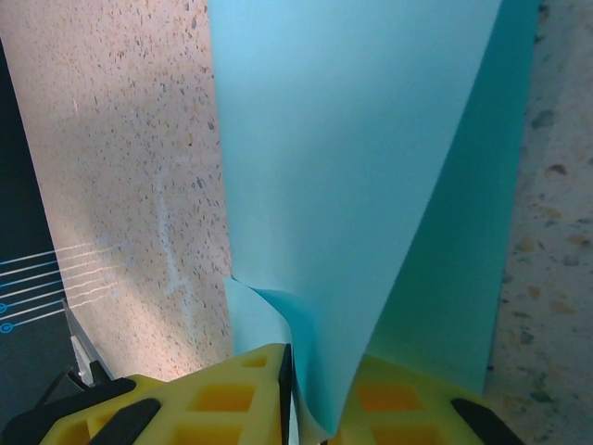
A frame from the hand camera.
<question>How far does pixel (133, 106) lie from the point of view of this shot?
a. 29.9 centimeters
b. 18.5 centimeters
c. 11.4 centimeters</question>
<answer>b. 18.5 centimeters</answer>
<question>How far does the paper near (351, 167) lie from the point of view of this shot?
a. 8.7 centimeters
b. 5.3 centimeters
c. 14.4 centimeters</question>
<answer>a. 8.7 centimeters</answer>
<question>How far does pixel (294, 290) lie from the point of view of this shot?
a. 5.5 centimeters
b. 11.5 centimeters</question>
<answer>b. 11.5 centimeters</answer>
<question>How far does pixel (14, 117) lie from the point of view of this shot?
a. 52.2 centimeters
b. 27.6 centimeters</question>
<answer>a. 52.2 centimeters</answer>
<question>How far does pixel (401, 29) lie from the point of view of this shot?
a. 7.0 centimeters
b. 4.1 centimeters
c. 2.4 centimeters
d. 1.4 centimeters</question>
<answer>a. 7.0 centimeters</answer>
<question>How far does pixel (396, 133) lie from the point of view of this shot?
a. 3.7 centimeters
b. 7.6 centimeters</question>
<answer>b. 7.6 centimeters</answer>
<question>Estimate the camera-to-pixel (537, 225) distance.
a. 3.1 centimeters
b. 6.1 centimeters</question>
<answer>b. 6.1 centimeters</answer>
